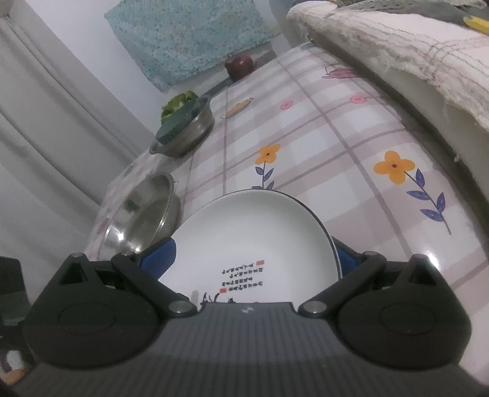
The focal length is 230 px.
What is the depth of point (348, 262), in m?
0.09
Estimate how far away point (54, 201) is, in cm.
105.8
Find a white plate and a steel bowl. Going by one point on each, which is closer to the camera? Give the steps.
White plate: at (260, 240), depth ≈ 16.1 cm
Steel bowl: at (182, 131), depth ≈ 37.2 cm
Compare the depths: 16.1 < 37.2
Closer: white plate
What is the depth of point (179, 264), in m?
0.19
